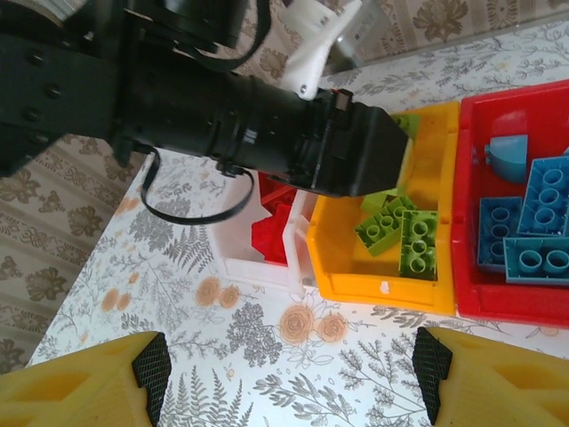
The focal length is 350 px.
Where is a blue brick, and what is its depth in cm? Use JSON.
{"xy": [536, 260], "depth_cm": 24.5}
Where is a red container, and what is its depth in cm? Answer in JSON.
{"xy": [534, 111], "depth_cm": 28.3}
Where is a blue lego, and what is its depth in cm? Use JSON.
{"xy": [499, 211], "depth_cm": 29.0}
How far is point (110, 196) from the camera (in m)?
0.770
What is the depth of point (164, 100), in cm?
17.9
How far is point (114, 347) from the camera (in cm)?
8.0
